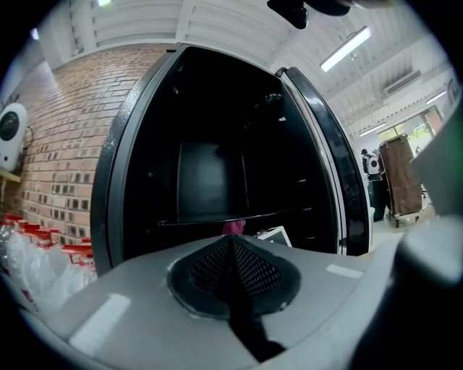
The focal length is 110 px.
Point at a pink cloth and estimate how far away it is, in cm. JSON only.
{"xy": [235, 227], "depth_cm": 31.7}
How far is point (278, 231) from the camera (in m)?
0.177
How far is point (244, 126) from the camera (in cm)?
41.6
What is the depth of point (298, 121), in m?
0.245
